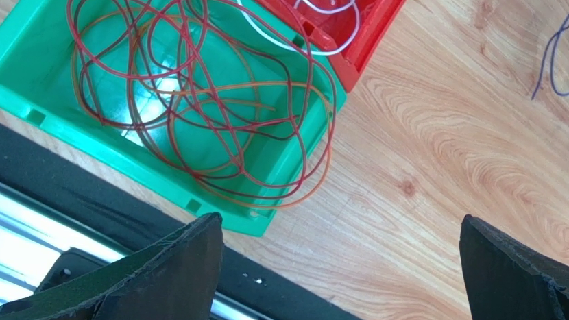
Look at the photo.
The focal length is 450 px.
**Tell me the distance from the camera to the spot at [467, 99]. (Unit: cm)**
38

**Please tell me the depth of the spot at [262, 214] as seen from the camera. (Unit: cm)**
31

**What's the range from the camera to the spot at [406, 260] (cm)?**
38

